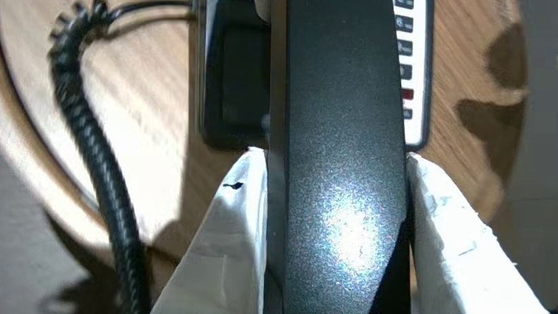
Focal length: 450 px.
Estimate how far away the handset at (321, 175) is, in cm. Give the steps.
Real span ≈ 3.7 cm
Edge pixels: (267, 176), (405, 174)
Apparent span = √((405 − 267)² + (176 − 174)²) = 138 px
Depth = focal length × real span / apparent span = 450 × 3.7 / 138 = 12.1 cm
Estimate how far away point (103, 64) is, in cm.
24.5
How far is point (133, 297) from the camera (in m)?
0.22
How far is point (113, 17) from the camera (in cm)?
24.2
